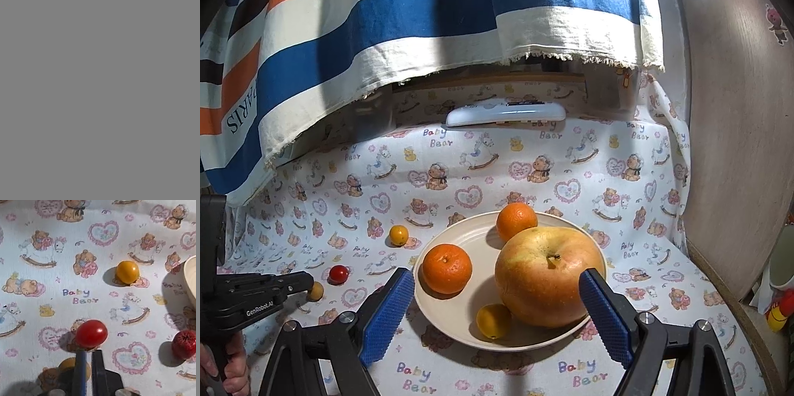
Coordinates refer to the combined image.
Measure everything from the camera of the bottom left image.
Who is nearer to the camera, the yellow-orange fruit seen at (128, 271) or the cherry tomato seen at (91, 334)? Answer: The cherry tomato.
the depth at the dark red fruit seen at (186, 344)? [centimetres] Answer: About 15.7 cm.
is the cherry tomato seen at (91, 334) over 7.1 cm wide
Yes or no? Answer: No.
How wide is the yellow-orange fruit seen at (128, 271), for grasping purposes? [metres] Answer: About 0.030 m.
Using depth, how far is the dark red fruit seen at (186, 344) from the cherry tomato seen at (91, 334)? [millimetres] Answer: About 84 mm.
